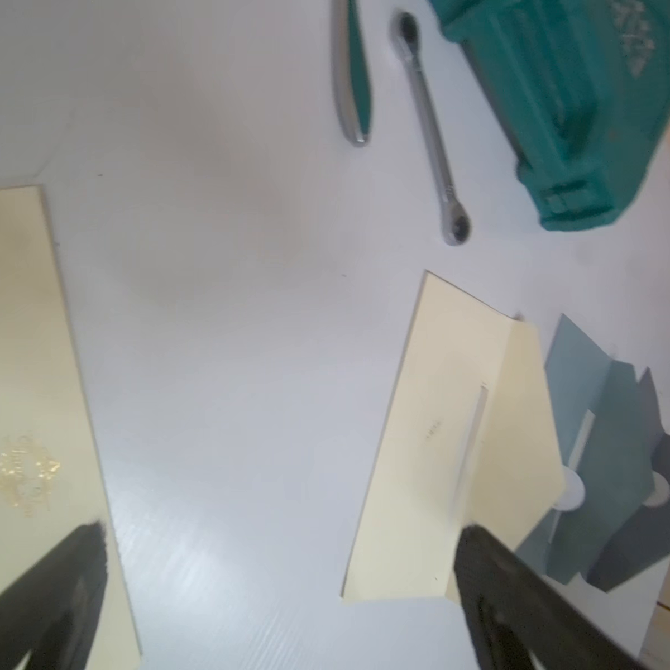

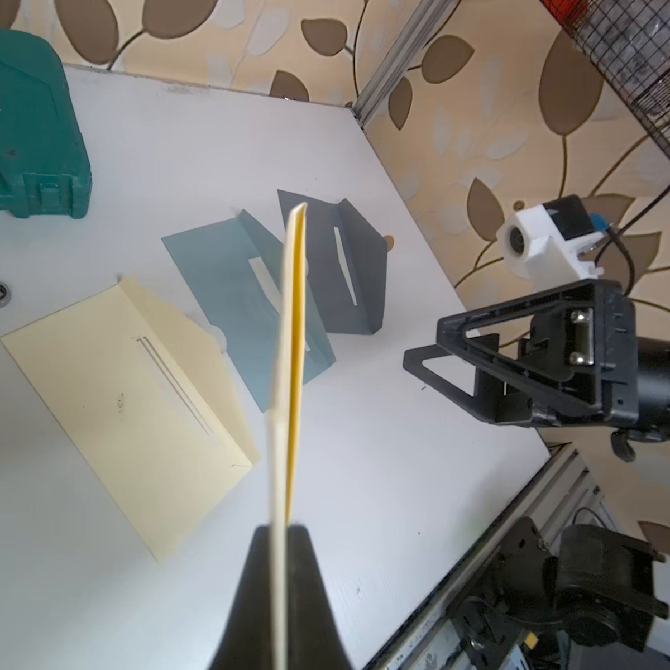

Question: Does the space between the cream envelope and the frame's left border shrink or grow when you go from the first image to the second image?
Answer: shrink

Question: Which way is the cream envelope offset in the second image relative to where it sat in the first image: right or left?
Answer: left

